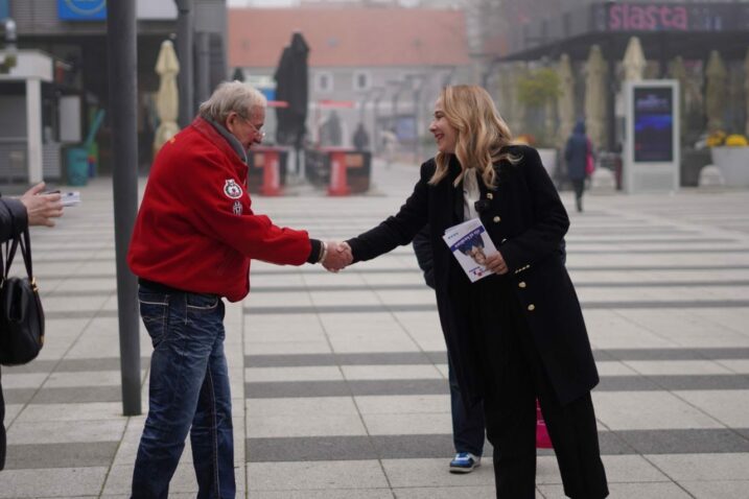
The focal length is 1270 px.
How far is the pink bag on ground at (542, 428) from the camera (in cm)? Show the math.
Edge pixels: (539, 403), (539, 449)
Actual size ≈ 19.7 cm
Size in the image = 449 - 403 = 46 px
Depth = focal length · actual size / size in the image = 1270 · 19.7 / 46 = 543.9 cm
